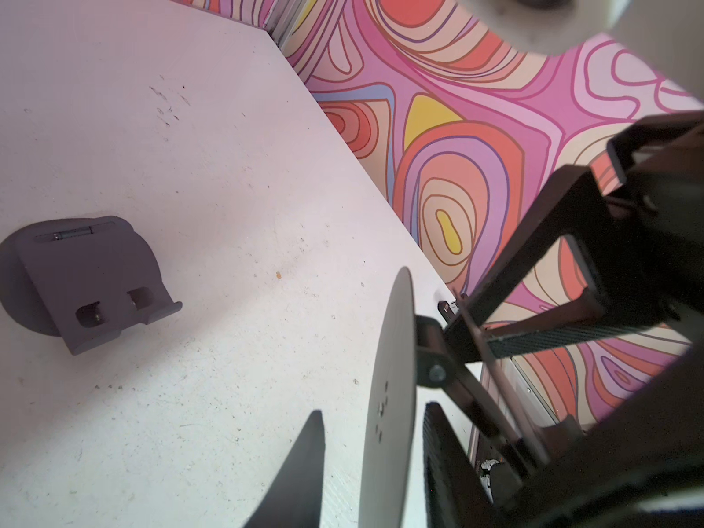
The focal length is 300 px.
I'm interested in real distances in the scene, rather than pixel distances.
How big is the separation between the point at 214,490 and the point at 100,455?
0.231ft

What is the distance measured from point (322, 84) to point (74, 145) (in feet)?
1.57

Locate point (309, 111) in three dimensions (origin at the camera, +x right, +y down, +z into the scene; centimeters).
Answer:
(-7.5, -25.5, 52.7)

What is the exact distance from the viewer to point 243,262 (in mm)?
299

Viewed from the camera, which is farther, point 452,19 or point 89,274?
point 452,19

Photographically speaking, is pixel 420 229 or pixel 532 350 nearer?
pixel 532 350

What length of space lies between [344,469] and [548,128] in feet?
1.72

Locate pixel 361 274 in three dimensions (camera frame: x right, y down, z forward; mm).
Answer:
(14, 14, 412)

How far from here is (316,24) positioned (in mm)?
579

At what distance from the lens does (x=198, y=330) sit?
0.798 ft

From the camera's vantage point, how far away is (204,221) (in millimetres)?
291

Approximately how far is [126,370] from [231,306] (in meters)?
0.08

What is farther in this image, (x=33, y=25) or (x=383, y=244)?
(x=383, y=244)

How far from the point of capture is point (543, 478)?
69 mm

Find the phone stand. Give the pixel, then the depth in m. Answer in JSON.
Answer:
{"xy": [90, 273], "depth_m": 0.202}

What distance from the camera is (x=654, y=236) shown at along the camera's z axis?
0.323 feet

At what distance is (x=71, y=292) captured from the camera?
0.19 m

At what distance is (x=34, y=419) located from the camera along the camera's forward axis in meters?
0.17
